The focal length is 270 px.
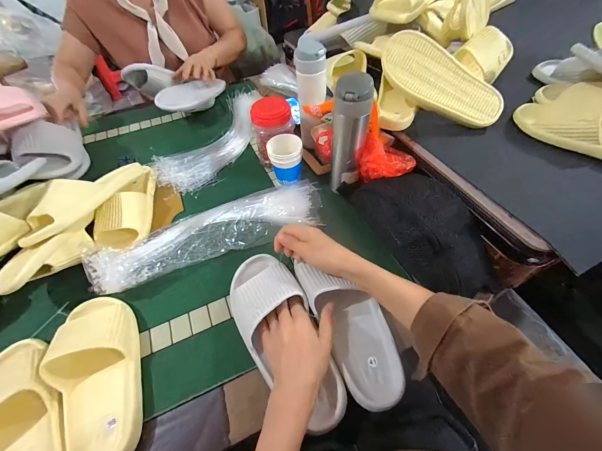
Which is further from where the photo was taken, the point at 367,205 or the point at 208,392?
the point at 367,205

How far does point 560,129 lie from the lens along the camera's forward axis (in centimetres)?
47.2

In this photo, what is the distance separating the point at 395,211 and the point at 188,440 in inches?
17.37

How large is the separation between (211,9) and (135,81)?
369 mm

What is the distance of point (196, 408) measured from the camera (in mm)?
371

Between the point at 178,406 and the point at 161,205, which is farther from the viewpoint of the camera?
the point at 161,205

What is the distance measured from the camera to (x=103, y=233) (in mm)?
540

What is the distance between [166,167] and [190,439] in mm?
547

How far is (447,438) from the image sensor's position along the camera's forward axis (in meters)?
0.452

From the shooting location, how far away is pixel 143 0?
2.797 ft

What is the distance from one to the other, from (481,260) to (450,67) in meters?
0.358

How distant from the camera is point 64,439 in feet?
1.113

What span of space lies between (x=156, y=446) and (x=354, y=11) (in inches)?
39.71

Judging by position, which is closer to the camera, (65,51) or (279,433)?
(279,433)

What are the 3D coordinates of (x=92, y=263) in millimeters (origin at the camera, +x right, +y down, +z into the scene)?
(-345, 63, 455)

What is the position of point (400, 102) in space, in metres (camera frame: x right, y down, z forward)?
(0.216, -0.266, 0.583)

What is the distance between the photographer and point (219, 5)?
0.930 meters

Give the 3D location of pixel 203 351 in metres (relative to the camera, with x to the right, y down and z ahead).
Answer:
(-0.150, 0.194, 0.424)

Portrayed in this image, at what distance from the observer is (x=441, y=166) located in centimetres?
48.6

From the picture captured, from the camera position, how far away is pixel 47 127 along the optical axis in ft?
2.022

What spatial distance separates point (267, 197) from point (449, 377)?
39.2 centimetres

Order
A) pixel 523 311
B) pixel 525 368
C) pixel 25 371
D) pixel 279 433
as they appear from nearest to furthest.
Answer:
1. pixel 525 368
2. pixel 279 433
3. pixel 25 371
4. pixel 523 311

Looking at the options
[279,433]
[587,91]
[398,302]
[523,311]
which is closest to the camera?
[279,433]
